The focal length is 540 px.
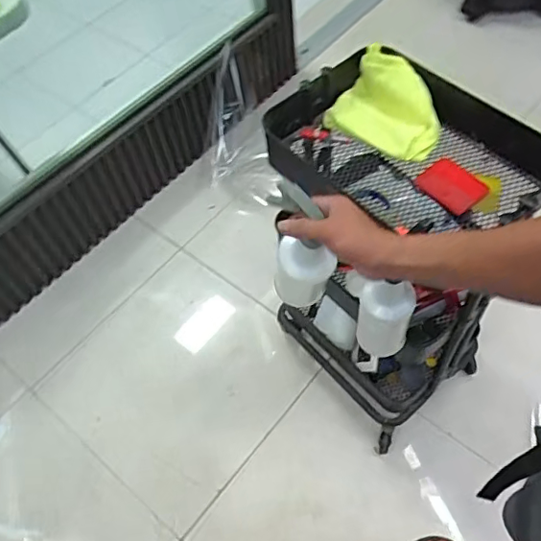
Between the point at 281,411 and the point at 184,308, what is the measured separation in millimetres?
459

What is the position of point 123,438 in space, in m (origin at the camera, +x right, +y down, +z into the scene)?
(-0.374, 0.428, 1.377)

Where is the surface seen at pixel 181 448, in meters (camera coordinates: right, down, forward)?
(-0.227, 0.454, 1.383)

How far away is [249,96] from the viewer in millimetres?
1854

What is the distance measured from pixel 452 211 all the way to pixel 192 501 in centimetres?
92.0

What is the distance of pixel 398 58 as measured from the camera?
36.13 inches

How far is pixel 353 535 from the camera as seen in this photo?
123.6 centimetres

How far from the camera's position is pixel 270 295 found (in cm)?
152.2

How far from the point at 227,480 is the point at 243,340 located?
37.9 cm

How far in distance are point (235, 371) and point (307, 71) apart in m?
1.203

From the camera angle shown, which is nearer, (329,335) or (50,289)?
(329,335)

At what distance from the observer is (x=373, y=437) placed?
1.348m

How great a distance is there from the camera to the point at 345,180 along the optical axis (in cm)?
94.5

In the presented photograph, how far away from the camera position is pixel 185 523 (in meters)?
1.283

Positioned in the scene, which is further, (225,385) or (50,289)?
(50,289)

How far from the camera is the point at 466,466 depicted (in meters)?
1.329

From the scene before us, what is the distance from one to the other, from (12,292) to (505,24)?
1.862 m

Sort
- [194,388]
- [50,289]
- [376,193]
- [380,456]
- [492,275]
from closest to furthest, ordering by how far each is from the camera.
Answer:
[492,275]
[376,193]
[380,456]
[194,388]
[50,289]

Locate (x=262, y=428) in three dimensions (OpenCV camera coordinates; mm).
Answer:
(-21, 410, 1408)

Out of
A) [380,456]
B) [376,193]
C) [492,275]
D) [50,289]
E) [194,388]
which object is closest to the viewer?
[492,275]

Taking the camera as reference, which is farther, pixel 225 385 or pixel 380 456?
pixel 225 385

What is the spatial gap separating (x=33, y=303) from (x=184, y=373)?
1.924 ft

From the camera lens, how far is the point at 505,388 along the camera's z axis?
1364 mm
